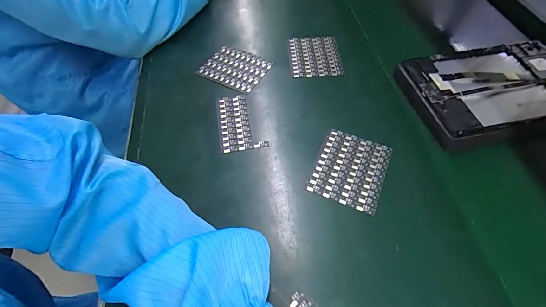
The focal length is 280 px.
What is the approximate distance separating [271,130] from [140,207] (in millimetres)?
193

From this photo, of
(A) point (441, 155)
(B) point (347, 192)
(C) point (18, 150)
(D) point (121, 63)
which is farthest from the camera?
(D) point (121, 63)

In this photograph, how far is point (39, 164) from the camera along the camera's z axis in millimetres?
236

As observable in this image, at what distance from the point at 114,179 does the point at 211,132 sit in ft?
0.480

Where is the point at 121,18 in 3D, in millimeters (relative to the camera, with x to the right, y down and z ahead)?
(-231, -207, 436)

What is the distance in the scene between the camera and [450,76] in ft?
1.381

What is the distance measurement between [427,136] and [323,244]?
0.674 ft

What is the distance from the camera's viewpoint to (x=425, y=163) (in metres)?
0.363

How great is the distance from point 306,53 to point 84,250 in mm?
410

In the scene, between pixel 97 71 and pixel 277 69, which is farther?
pixel 97 71

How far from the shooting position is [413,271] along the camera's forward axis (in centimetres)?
28.9

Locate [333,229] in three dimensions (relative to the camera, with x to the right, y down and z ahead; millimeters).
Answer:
(66, 83, 311)

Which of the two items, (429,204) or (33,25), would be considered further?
(33,25)

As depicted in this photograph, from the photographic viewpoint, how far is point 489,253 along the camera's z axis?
11.96 inches

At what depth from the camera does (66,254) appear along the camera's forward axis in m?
0.258

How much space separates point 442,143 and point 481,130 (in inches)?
1.89

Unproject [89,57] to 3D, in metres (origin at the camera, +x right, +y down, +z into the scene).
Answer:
(-0.395, -0.207, 0.615)

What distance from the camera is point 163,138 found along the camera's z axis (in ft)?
1.310

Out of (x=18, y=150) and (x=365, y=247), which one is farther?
(x=365, y=247)

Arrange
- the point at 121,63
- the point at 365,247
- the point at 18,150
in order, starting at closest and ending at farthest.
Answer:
the point at 18,150 < the point at 365,247 < the point at 121,63

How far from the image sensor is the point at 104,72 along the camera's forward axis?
24.92 inches

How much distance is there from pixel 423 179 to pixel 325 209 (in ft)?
0.438

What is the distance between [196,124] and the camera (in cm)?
40.6
